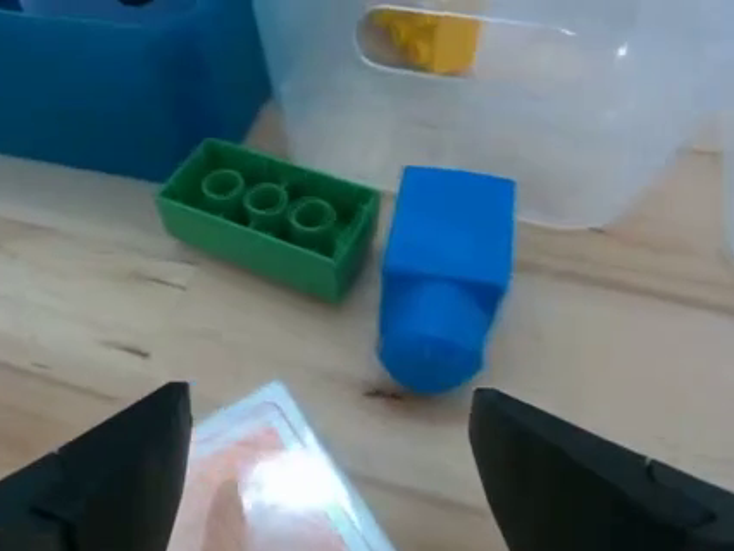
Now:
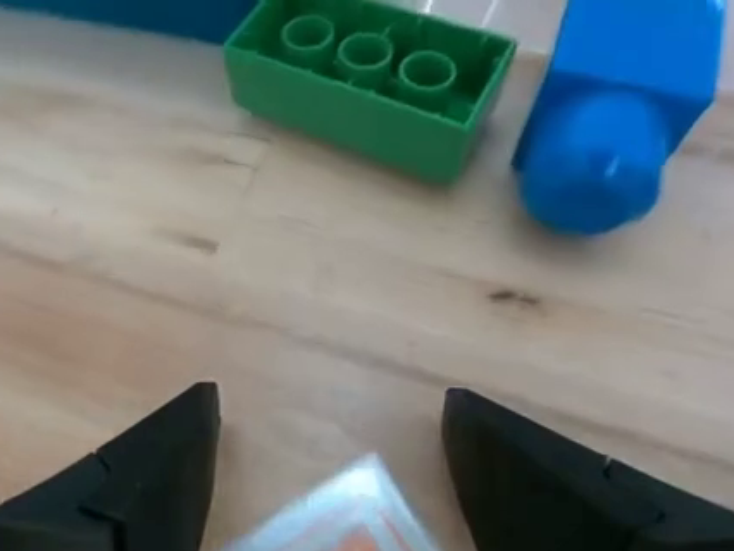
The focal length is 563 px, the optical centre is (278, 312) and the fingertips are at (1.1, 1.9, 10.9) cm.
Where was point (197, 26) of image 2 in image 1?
[140, 170]
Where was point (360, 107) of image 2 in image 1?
[261, 246]
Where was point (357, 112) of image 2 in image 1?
[259, 249]
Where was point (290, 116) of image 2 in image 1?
[211, 248]
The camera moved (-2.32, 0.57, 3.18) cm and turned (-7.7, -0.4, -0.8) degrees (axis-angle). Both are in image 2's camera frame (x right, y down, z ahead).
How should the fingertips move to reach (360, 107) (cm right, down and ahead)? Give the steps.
Match in image 1: (261, 246)
Lens distortion: small
Without the rotation = (261, 246) rotated by (7.7, 0.4, 0.8) degrees = (266, 167)
Disparity in x = 266 - 360 = -94 px
Pixels from centre = 266 - 278 = -12 px
Depth = (focal length * move right - pixels from centre * move ahead) / disparity = (563 * (-2.32) - (-12) * 3.18) / (-94) = (-1306.16 - (-38.16)) / (-94) = -1268 / (-94) = 13.5 cm
Right of the camera = (x - centre x) * depth / focal length = (360 - 278) * 13.5 / 563 = 2.0 cm
Down from the camera = (y - centre y) * depth / focal length = (107 - 312) * 13.5 / 563 = -4.9 cm
Offset = (right, down, depth) - fingertips = (2.0, -4.9, 13.5) - (1.1, 1.9, 10.9) = (0.9, -6.8, 2.6) cm
Between the fingers? no
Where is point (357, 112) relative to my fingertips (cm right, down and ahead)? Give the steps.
Match in image 1: (259, 249)
Lens distortion: small
Without the rotation = (259, 249) rotated by (7.7, 0.4, 0.8) degrees = (264, 171)
Disparity in x = 264 - 357 = -93 px
Pixels from centre = 264 - 278 = -14 px
Depth = (focal length * move right - pixels from centre * move ahead) / disparity = (563 * (-2.32) - (-14) * 3.18) / (-93) = (-1306.16 - (-44.52)) / (-93) = -1261.64 / (-93) = 13.6 cm
Right of the camera = (x - centre x) * depth / focal length = (357 - 278) * 13.6 / 563 = 1.9 cm
Down from the camera = (y - centre y) * depth / focal length = (112 - 312) * 13.6 / 563 = -4.8 cm
Offset = (right, down, depth) - fingertips = (1.9, -4.8, 13.6) - (1.1, 1.9, 10.9) = (0.8, -6.7, 2.7) cm
Between the fingers? no
